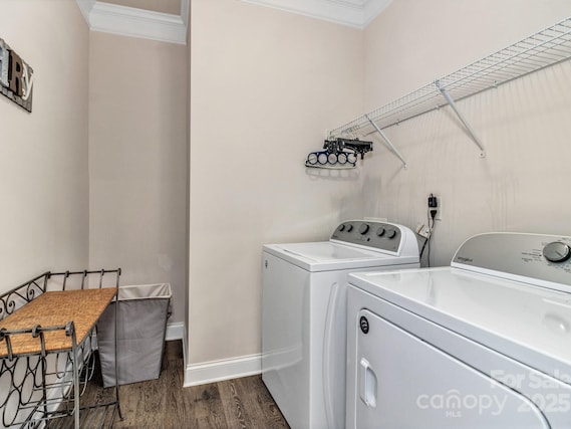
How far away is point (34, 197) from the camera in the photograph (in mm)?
1324

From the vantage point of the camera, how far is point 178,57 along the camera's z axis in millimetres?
2459

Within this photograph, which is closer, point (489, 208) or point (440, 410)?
point (440, 410)

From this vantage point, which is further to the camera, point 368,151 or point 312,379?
point 368,151

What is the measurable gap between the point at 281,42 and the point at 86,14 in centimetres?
150

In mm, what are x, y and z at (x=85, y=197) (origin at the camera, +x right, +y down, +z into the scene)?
(-1502, -128, 2136)

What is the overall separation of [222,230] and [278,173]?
21.6 inches

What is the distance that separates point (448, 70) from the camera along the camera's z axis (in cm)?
156

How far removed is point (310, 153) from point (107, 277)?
185 centimetres

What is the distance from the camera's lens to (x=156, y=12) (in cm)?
232

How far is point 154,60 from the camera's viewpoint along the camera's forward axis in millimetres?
2395

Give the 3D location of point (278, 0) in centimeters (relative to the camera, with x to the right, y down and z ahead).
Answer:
(-5, -147, 201)

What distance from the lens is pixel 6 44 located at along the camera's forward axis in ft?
3.57

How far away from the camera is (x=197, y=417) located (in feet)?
5.07

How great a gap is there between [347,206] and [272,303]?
0.95 metres

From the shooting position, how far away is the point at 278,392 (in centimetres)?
162

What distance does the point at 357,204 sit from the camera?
7.43 ft

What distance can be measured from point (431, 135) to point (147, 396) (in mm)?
2241

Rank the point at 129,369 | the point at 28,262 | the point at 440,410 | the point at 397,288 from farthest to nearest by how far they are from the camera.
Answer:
the point at 129,369
the point at 28,262
the point at 397,288
the point at 440,410

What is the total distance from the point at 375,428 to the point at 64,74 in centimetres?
236

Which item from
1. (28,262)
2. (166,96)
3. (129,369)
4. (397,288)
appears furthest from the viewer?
(166,96)

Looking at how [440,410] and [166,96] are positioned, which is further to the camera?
[166,96]

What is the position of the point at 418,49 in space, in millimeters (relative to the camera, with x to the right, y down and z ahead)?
(778, -965, 1755)
